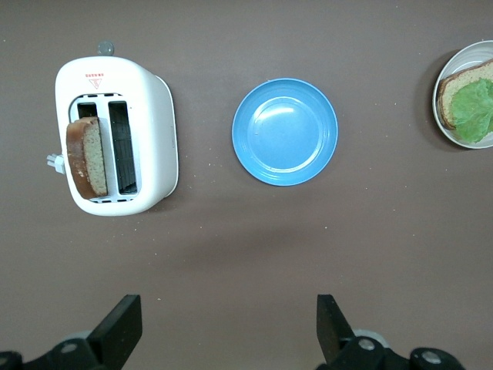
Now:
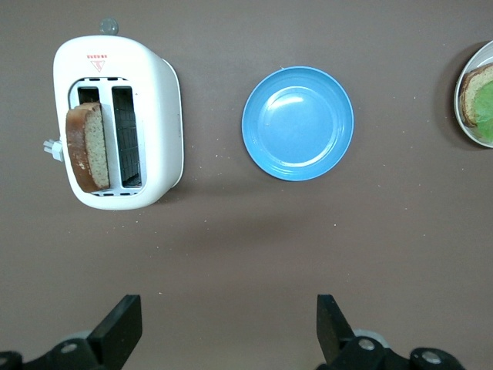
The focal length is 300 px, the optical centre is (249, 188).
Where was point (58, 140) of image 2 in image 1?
[60, 154]
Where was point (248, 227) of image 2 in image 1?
[242, 231]
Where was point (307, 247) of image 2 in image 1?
[300, 250]
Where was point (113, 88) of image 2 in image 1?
[110, 103]
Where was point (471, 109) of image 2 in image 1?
[448, 112]
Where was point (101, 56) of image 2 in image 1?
[98, 75]
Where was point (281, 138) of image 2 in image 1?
[270, 146]
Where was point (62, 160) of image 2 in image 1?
[63, 173]
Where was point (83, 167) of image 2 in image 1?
[82, 175]
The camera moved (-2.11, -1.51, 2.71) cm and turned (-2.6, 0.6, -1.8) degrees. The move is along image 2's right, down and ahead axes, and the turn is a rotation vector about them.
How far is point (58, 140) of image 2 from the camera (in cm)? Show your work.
In image 1: (60, 154)
Lens distortion: small
Without the rotation = (60, 154) rotated by (2.6, -0.6, 1.8) degrees = (56, 134)
Disparity in y = 134 - 140 = -6 px, too small to triangulate
Estimated depth ≈ 53.2 cm
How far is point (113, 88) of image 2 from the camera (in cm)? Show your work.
In image 1: (110, 103)
Lens distortion: small
Without the rotation = (110, 103) rotated by (2.6, -0.6, 1.8) degrees = (107, 83)
Disparity in x = 107 - 113 = -6 px, too small to triangulate
Estimated depth ≈ 37.5 cm
